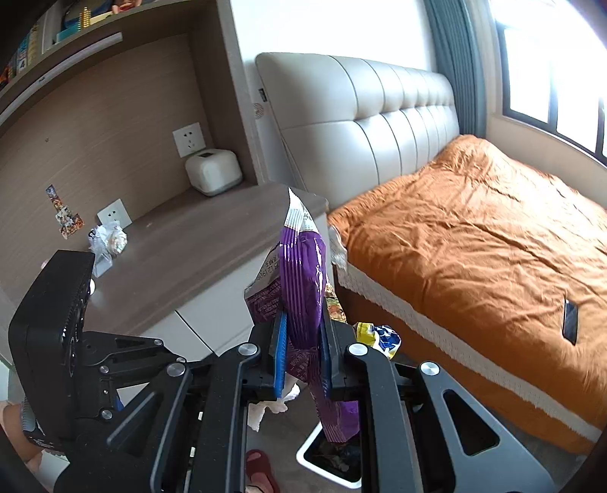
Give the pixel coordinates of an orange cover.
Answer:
[474, 243]
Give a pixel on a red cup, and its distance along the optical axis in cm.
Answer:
no red cup in this image
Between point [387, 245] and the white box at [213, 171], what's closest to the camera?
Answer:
the white box at [213, 171]
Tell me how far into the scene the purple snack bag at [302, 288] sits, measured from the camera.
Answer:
9.9cm
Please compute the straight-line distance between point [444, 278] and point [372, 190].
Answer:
41.9cm
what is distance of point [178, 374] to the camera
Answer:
6.0cm
